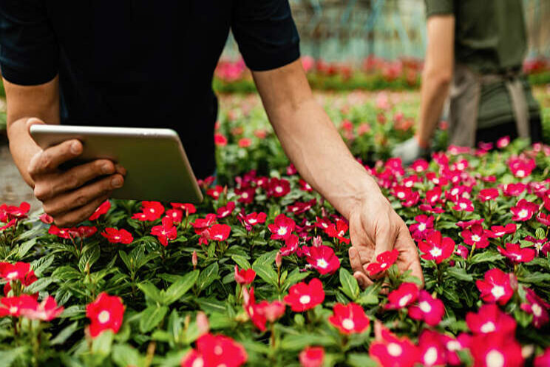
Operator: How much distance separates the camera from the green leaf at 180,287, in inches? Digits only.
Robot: 24.0
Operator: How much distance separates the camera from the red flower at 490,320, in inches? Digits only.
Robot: 21.4
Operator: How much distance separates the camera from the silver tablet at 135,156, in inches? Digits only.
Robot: 26.1
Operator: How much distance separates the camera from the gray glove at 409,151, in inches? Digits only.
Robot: 57.0
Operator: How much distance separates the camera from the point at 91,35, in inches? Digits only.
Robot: 33.5
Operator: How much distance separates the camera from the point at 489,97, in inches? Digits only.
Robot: 54.4
